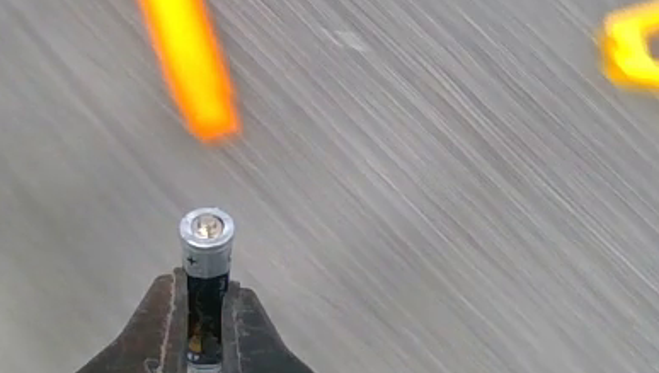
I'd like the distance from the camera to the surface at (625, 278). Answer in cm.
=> 43.2 cm
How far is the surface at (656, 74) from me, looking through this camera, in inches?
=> 18.2 in
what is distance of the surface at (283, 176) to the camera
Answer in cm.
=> 42.5 cm
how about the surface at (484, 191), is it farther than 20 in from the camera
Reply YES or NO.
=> NO
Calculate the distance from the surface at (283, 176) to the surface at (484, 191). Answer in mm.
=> 115 mm
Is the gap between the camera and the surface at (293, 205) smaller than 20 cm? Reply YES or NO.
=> NO
